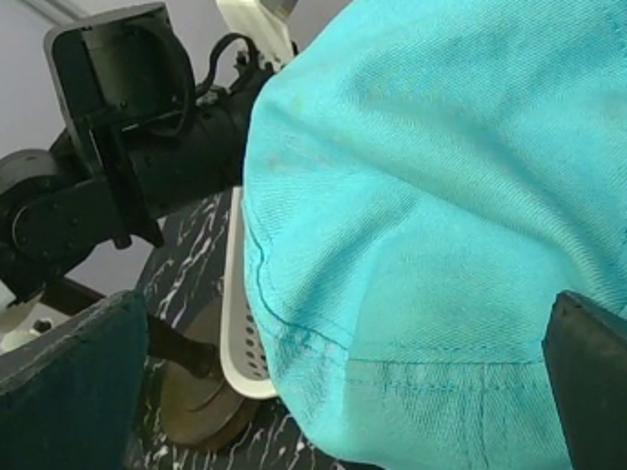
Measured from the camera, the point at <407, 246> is 0.18m away.
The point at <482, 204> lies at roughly 0.16m from the camera.
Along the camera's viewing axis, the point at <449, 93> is 0.17m out.
